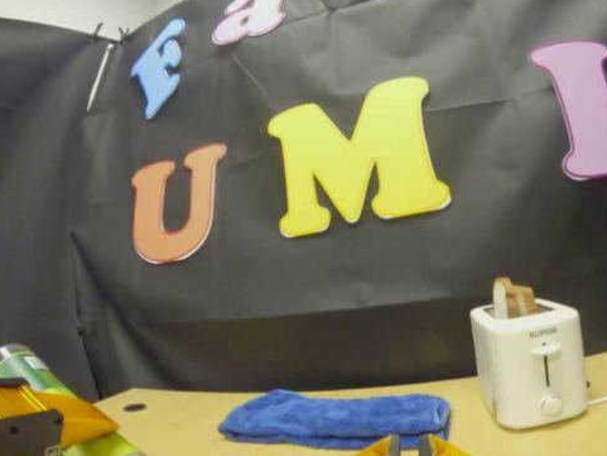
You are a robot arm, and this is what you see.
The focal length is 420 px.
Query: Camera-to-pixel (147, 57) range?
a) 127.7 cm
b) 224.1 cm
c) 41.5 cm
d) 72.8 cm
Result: a)
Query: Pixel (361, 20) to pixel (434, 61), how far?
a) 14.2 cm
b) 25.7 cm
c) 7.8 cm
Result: b)
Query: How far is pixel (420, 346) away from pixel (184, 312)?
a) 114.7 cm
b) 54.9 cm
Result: b)
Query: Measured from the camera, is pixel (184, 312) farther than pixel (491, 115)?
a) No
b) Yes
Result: b)
